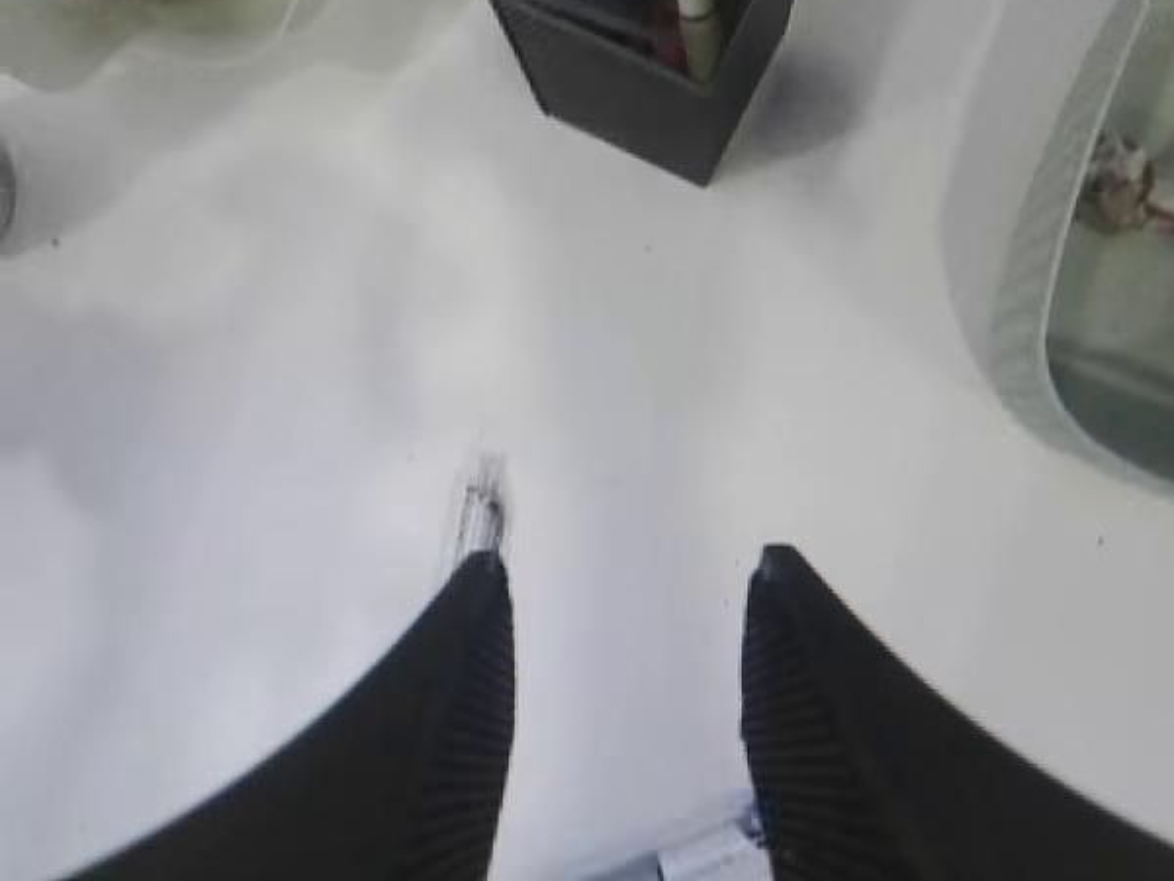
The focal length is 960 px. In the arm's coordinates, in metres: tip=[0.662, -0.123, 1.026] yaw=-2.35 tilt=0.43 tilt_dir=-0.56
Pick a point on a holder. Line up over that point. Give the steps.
Holder: pixel (632, 57)
Where the gripper would land: (670, 436)
Offset right in the image: about -0.008 m
Offset up in the image: about 0.110 m
Image right, in the arm's axes = (cos(yaw), sin(yaw)) = (cos(-2.35), sin(-2.35)) = (-0.703, -0.711)
Image up, in the arm's axes = (-sin(yaw), cos(yaw)) = (0.711, -0.703)
Move = offset right * image right + offset up * image up = -0.008 * (-0.703, -0.711) + 0.110 * (0.711, -0.703) = (0.084, -0.072) m
New position = tip + move = (0.662, -0.123) + (0.084, -0.072) = (0.746, -0.195) m
Length of the move = sqrt(0.084^2 + (-0.072)^2) = 0.111 m
Already lined up (within 0.02 m)? 0.111 >= 0.02, so no
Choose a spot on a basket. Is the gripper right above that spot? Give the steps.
Basket: pixel (1018, 316)
Where the gripper would land: (670, 436)
Offset right in the image: about 0.103 m
Offset up in the image: about 0.040 m
Image right, in the arm's axes = (cos(yaw), sin(yaw)) = (cos(-2.35), sin(-2.35)) = (-0.703, -0.711)
Image up, in the arm's axes = (-sin(yaw), cos(yaw)) = (0.711, -0.703)
Move = offset right * image right + offset up * image up = 0.103 * (-0.703, -0.711) + 0.040 * (0.711, -0.703) = (-0.044, -0.101) m
New position = tip + move = (0.662, -0.123) + (-0.044, -0.101) = (0.618, -0.224) m
Length of the move = sqrt((-0.044)^2 + (-0.101)^2) = 0.110 m
Lined up (within 0.02 m)? 0.110 >= 0.02, so no
